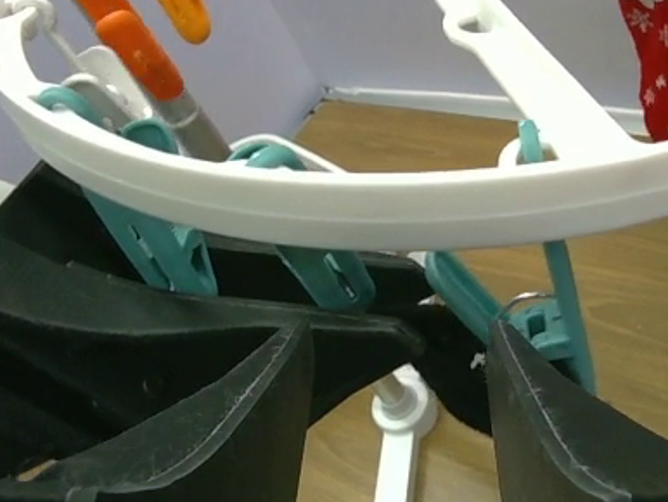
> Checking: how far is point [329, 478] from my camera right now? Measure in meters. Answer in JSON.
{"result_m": 0.646}
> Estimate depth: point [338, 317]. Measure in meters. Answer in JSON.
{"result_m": 0.179}
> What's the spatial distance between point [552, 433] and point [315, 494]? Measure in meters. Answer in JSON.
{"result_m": 0.595}
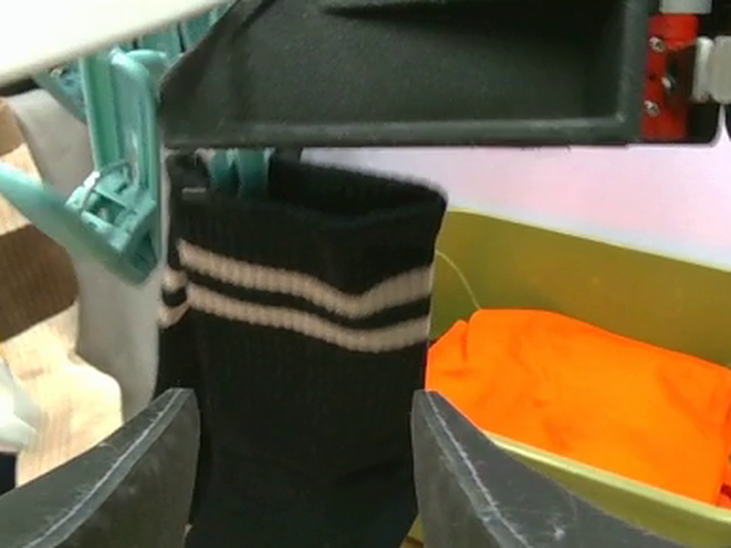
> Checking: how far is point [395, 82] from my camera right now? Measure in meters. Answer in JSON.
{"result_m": 0.124}
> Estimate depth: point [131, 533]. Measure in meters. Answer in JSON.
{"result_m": 0.096}
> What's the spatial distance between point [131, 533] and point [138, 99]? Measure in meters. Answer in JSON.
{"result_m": 0.069}
